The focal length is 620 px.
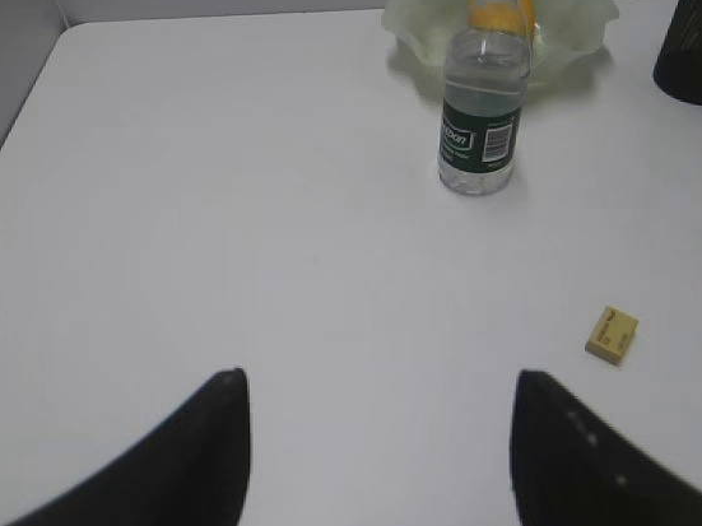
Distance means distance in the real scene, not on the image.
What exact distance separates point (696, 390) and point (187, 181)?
0.392 meters

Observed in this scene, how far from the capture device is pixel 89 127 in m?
0.562

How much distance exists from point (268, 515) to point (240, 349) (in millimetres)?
106

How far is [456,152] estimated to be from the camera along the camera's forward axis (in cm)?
46.3

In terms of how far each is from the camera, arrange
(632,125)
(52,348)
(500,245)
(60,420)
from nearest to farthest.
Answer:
(60,420) < (52,348) < (500,245) < (632,125)

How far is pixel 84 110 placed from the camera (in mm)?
579

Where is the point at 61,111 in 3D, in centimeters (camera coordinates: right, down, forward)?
(-26.4, -13.9, 57.9)

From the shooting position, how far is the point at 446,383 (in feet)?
1.260

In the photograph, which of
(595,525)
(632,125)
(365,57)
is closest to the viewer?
(595,525)

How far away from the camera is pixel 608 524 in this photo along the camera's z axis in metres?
0.077

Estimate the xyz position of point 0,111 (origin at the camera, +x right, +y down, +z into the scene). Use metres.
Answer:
(-0.301, -0.130, 0.547)

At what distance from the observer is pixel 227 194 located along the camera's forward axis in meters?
0.500

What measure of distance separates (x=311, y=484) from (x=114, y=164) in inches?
12.73

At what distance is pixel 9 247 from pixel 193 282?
14.5cm

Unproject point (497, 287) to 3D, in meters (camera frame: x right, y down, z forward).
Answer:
(0.101, 0.017, 0.430)

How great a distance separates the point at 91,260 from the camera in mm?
460

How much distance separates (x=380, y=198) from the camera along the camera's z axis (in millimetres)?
492

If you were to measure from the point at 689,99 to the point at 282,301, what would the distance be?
0.407 m

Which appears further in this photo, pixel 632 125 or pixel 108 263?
pixel 632 125

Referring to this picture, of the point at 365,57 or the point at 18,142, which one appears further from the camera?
the point at 365,57

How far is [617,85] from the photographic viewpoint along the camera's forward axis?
57.5cm

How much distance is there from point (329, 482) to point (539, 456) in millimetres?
265

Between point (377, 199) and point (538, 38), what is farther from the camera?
point (538, 38)
